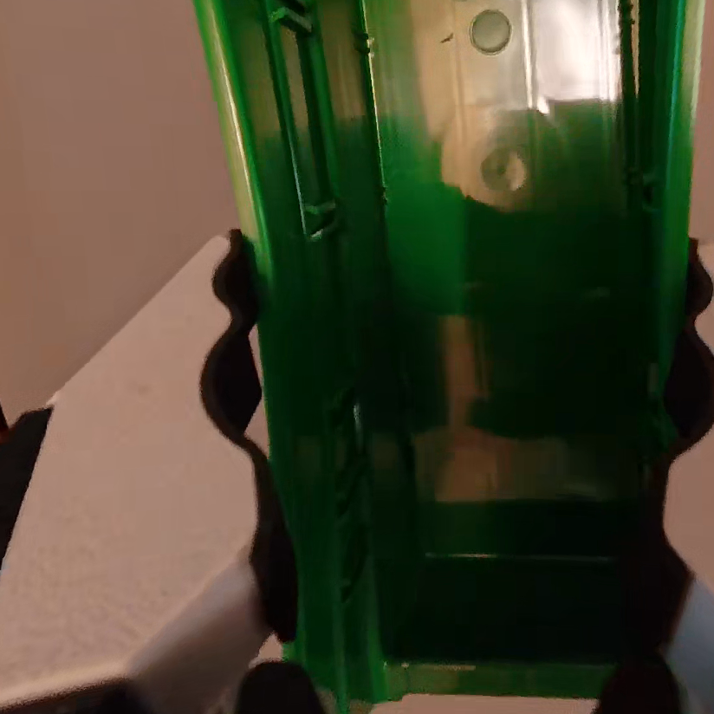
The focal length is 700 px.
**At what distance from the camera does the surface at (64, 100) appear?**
0.313 m

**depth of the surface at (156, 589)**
0.073 m

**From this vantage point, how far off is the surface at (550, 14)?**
0.181 m

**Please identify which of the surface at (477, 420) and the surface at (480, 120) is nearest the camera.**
the surface at (480, 120)

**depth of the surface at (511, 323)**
0.214 m

